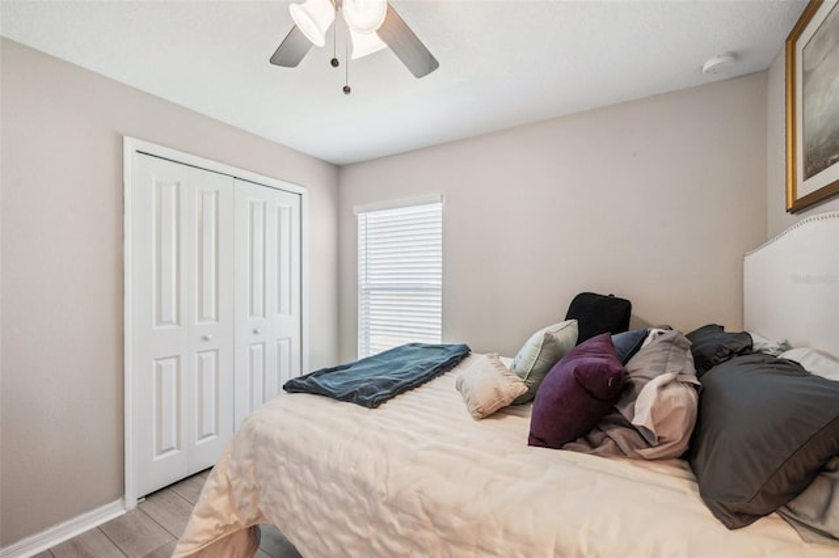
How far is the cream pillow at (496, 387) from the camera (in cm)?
154.1
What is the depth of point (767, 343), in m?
1.342
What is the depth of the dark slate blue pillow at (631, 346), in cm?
156.4
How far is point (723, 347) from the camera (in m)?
1.390
